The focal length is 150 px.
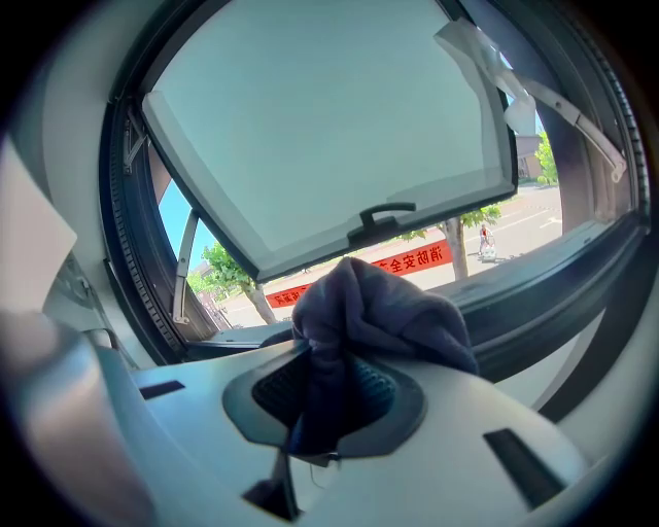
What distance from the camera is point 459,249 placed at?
284.8cm

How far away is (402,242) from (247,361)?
13.603 feet

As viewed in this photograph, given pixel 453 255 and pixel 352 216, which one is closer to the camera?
pixel 352 216

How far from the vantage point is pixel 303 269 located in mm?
441

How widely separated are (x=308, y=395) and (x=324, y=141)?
38.5cm

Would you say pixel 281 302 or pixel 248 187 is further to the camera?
pixel 281 302

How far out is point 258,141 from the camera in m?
0.270

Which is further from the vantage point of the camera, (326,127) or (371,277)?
(326,127)

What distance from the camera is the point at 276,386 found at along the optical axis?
6.4cm

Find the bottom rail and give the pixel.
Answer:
[546,278]

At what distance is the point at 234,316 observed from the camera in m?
4.532

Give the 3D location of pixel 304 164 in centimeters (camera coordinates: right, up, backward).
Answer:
(-5.9, 21.7, -29.8)

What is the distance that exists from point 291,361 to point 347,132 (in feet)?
1.193

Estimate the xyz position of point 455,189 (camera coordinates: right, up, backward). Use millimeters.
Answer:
(283, 171, -279)

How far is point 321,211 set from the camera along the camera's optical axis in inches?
14.18

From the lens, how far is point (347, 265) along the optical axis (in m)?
0.098

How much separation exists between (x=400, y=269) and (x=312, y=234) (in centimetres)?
387.2

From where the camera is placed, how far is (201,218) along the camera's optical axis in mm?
352

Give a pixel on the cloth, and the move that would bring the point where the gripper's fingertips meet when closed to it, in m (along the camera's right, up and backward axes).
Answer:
(381, 309), offset (0.036, 0.027, 0.021)
